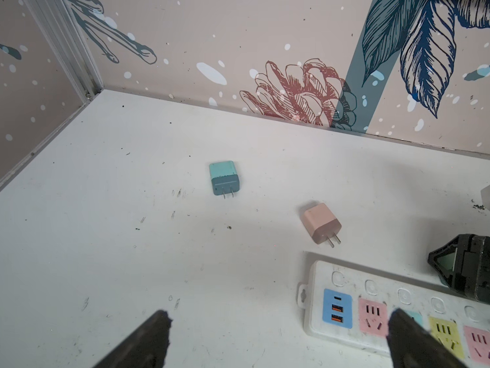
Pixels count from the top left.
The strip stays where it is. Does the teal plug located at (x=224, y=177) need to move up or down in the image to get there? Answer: down
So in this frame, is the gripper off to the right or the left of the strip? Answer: left
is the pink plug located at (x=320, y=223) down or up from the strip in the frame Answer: up
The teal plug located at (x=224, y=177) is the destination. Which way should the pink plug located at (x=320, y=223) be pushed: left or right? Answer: left
